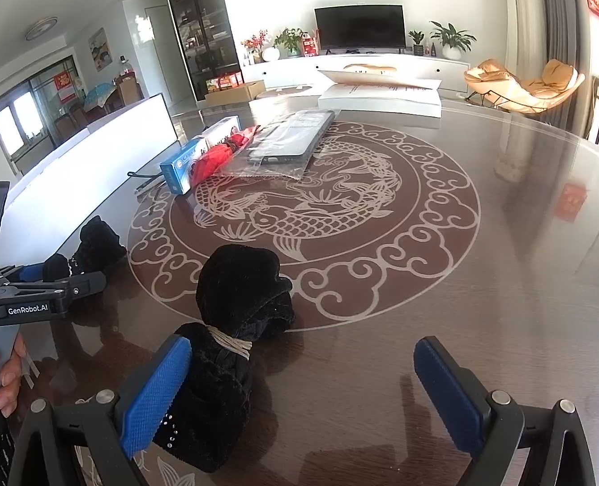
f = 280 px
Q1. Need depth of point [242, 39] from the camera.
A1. About 2.53 m

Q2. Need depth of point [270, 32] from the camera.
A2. About 2.44 m

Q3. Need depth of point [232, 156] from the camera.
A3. About 0.30 m

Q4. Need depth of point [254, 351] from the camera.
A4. About 0.14 m

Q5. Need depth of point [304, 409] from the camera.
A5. About 0.12 m

